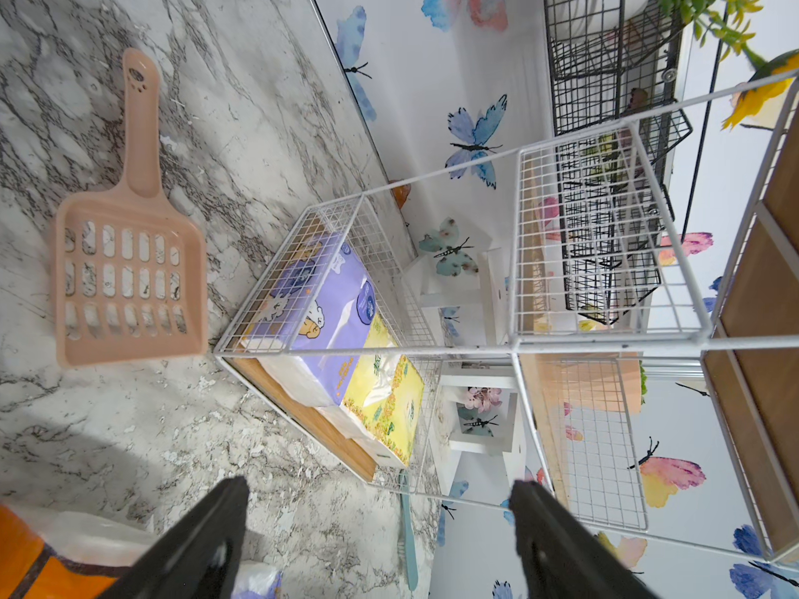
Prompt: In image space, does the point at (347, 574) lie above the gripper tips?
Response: no

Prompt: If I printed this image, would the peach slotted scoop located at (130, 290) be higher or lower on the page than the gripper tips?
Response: higher

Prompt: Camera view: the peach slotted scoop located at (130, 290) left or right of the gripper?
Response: left

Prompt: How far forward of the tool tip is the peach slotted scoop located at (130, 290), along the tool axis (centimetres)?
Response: 14.7 centimetres

